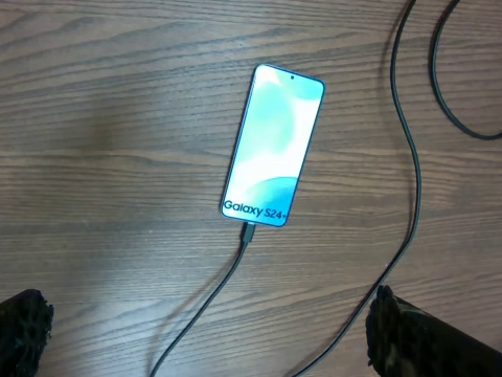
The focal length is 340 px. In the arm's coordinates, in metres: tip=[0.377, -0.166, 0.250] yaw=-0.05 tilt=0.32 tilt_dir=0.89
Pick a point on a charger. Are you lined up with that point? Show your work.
Charger: pixel (418, 182)
Spot straight below the gripper: (163, 172)
Offset right in the image ≈ 0.286 m
Offset up in the image ≈ -0.014 m
Image right, in the arm's axes = (cos(yaw), sin(yaw)) = (cos(-0.05), sin(-0.05)) = (0.999, -0.050)
Image up, in the arm's axes = (-sin(yaw), cos(yaw)) = (0.050, 0.999)
Move = offset right × image right + offset up × image up = 0.286 × (0.999, -0.050) + (-0.014) × (0.050, 0.999) = (0.285, -0.028) m
Goal = tip + move = (0.377, -0.166) + (0.285, -0.028) = (0.662, -0.194) m
Length of the move = √(0.285² + (-0.028)²) = 0.286 m
Lined up (within 0.02 m)? 0.286 ≥ 0.02, so no
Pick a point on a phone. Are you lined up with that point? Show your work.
Phone: pixel (274, 145)
Spot straight below the gripper: (163, 172)
Offset right in the image ≈ 0.113 m
Offset up in the image ≈ 0.029 m
Image right, in the arm's axes = (cos(yaw), sin(yaw)) = (cos(-0.05), sin(-0.05)) = (0.999, -0.050)
Image up, in the arm's axes = (-sin(yaw), cos(yaw)) = (0.050, 0.999)
Move = offset right × image right + offset up × image up = 0.113 × (0.999, -0.050) + 0.029 × (0.050, 0.999) = (0.114, 0.023) m
Goal = tip + move = (0.377, -0.166) + (0.114, 0.023) = (0.491, -0.143) m
Length of the move = √(0.114² + 0.023²) = 0.116 m
Lined up (within 0.02 m)? 0.116 ≥ 0.02, so no
